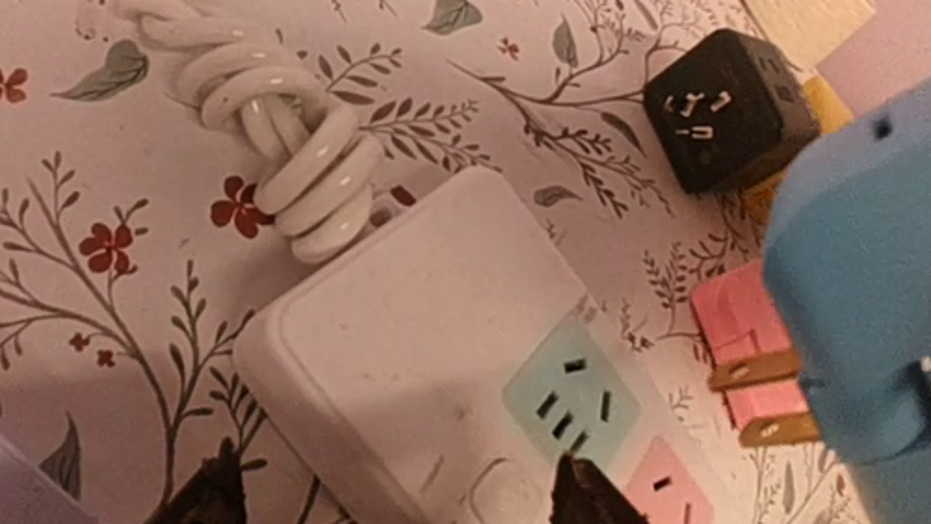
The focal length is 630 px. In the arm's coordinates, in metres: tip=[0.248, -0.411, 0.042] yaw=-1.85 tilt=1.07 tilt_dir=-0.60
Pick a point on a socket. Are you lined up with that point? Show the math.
Socket: at (569, 400)
Going straight down, the gripper lands at: (332, 493)
Gap right in the picture ≈ 0.053 m
Gap up in the picture ≈ 0.021 m
Picture right, in the arm's axes = (cos(yaw), sin(yaw)) = (cos(-1.85), sin(-1.85)) = (-0.276, -0.961)
Picture up, in the arm's axes = (-sin(yaw), cos(yaw)) = (0.961, -0.276)
Move = gap right × picture right + gap up × picture up = 0.053 × (-0.276, -0.961) + 0.021 × (0.961, -0.276) = (0.006, -0.057) m
Target = tip + move = (0.248, -0.411) + (0.006, -0.057) = (0.254, -0.468) m
Length of the move = √(0.006² + (-0.057)²) = 0.057 m
Lined up (within 0.02 m)? 0.057 ≥ 0.02, so no
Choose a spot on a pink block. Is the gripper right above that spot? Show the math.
Pink block: at (738, 318)
Going straight down, the gripper lands at: (332, 493)
Gap right in the picture ≈ 0.163 m
Gap up in the picture ≈ 0.057 m
Picture right, in the arm's axes = (cos(yaw), sin(yaw)) = (cos(-1.85), sin(-1.85)) = (-0.276, -0.961)
Picture up, in the arm's axes = (-sin(yaw), cos(yaw)) = (0.961, -0.276)
Move = gap right × picture right + gap up × picture up = 0.163 × (-0.276, -0.961) + 0.057 × (0.961, -0.276) = (0.010, -0.172) m
Target = tip + move = (0.248, -0.411) + (0.010, -0.172) = (0.258, -0.583) m
Length of the move = √(0.010² + (-0.172)²) = 0.172 m
Lined up (within 0.02 m)? 0.172 ≥ 0.02, so no
